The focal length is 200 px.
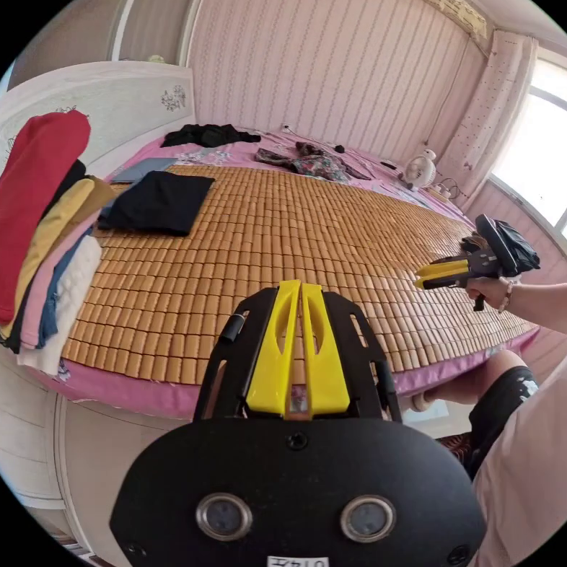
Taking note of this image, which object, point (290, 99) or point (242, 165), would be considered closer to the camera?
point (242, 165)

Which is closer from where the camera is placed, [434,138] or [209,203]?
[209,203]

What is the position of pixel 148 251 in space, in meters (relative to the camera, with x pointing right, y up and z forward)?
(-0.328, 0.075, 0.432)

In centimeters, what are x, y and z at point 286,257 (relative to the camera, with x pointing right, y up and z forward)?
(0.5, 6.0, 47.5)

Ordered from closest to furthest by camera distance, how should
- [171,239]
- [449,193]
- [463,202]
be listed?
[171,239]
[449,193]
[463,202]

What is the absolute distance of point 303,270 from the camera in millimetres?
454

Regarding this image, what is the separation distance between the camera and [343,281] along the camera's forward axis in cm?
45.5

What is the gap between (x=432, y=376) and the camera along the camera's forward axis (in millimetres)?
353

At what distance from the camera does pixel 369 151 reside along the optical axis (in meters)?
1.735

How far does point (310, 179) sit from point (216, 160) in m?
0.483

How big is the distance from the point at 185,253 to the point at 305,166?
2.328 feet

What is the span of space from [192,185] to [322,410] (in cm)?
70.6

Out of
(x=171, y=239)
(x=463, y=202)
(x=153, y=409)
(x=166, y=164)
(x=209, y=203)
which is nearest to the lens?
(x=153, y=409)

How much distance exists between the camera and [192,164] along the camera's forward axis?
81.8 cm

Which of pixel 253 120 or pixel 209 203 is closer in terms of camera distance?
pixel 209 203

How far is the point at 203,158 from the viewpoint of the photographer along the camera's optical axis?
34.68 inches

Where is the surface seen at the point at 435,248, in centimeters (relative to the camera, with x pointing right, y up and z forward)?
(61.3, 14.2, 66.7)

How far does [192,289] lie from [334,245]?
378 mm

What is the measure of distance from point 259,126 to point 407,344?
6.799 feet

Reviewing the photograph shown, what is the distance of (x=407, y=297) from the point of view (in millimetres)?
455

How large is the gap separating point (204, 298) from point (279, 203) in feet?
1.390

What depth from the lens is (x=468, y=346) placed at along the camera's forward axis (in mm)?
376

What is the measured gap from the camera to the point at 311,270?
458 mm
